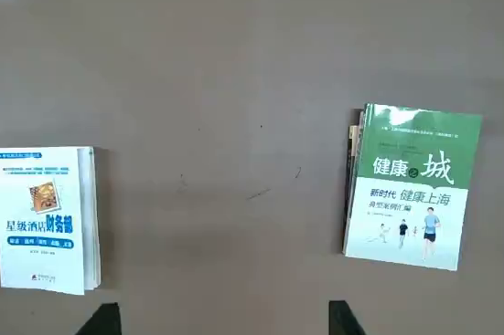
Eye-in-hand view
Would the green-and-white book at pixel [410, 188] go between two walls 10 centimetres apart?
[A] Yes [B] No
[B]
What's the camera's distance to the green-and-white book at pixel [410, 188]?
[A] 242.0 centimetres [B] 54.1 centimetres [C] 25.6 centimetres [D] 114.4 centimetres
[B]
